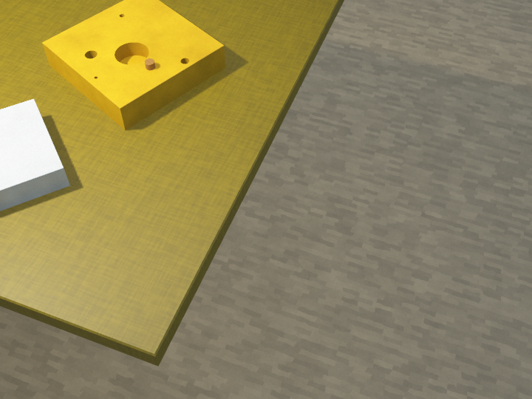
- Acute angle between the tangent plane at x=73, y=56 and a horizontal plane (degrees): 0
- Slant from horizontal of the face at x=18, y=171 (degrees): 0
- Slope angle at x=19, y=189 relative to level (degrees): 90
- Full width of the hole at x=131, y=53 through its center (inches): 2
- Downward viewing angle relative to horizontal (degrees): 53
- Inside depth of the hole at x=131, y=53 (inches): 1
